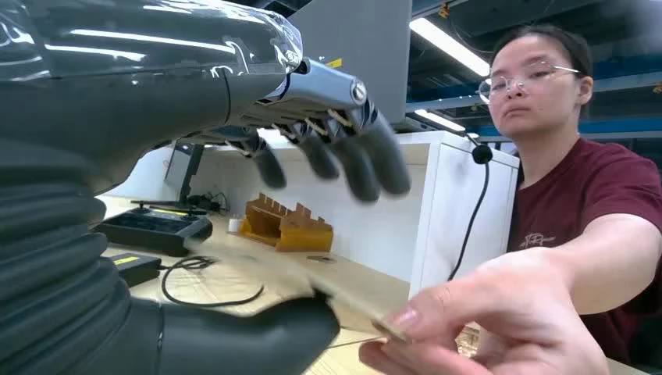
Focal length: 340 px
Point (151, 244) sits fifty-nine centimetres from the camera.
